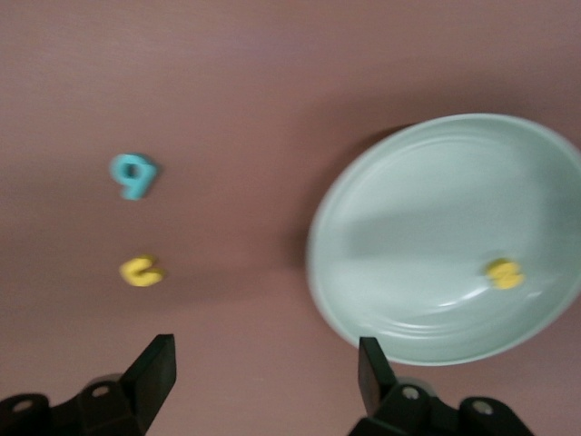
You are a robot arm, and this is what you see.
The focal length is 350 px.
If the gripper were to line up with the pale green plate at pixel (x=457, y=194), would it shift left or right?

right

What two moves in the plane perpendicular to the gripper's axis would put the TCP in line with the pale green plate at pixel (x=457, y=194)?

Shift 130 mm to the right and 67 mm up.

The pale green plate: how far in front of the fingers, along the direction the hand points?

95 mm along the approach axis.

